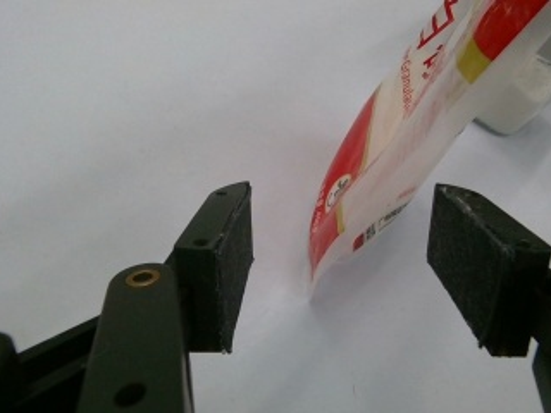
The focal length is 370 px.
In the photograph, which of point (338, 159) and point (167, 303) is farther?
point (338, 159)

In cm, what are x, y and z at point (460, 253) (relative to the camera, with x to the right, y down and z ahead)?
(4.6, 1.2, 8.8)

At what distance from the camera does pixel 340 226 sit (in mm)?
148

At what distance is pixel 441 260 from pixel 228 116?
181 millimetres

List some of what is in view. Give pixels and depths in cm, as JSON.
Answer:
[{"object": "pouch", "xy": [405, 138], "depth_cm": 11.7}]

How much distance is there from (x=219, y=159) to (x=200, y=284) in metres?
0.156

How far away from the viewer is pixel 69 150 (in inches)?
8.39

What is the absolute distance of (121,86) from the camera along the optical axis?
9.61 inches

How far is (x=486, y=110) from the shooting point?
10.73 inches

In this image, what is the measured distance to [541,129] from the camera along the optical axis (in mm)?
297

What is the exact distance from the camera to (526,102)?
0.251 meters

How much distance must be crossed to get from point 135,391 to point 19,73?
254 millimetres

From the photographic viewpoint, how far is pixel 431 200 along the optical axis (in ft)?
0.773

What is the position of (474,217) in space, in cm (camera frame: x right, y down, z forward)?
(4.6, 0.3, 8.3)

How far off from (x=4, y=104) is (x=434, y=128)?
0.237m

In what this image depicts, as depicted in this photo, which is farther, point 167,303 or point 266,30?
point 266,30

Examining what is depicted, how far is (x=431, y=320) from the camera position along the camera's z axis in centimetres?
19.1

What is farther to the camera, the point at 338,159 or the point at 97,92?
the point at 97,92
